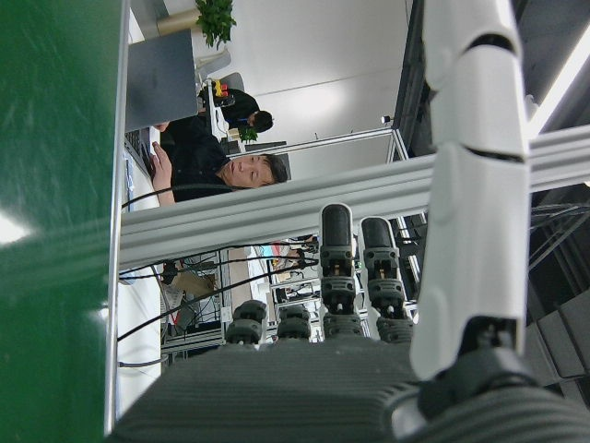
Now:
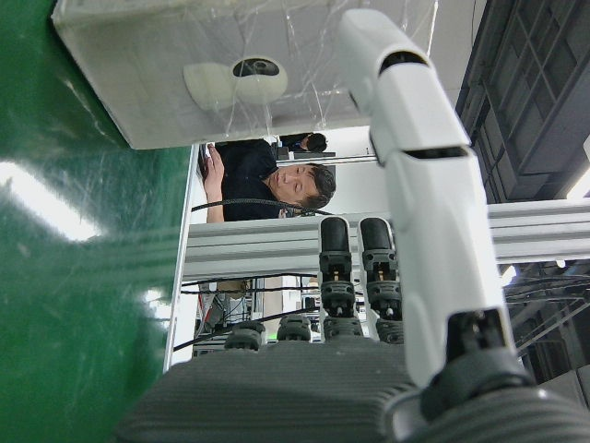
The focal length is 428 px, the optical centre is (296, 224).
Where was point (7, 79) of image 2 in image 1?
out of view
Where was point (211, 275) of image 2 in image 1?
[157, 257]
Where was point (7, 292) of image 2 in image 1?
out of view
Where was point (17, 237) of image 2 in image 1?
out of view
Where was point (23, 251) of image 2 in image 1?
out of view
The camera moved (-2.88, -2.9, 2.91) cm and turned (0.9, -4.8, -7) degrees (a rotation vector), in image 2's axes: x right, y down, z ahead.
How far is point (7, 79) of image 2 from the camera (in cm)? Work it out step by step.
Same point in image 1: out of view, so can't triangulate
Depth by eye: about 15.4 cm
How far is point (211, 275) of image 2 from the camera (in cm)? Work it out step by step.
Same point in image 1: (157, 257)
Lens distortion: small
Corrected for the turn = (157, 257) rotated by (-0.9, 4.8, 7) degrees = (192, 248)
Disparity in y = 248 - 275 = -27 px
Pixels from centre = 248 - 224 = 24 px
Depth = (focal length * move down - pixels from centre * move ahead) / disparity = (428 * (-2.9) - 24 * 2.91) / (-27) = (-1241.2 - 69.84) / (-27) = -1311.04 / (-27) = 48.6 cm
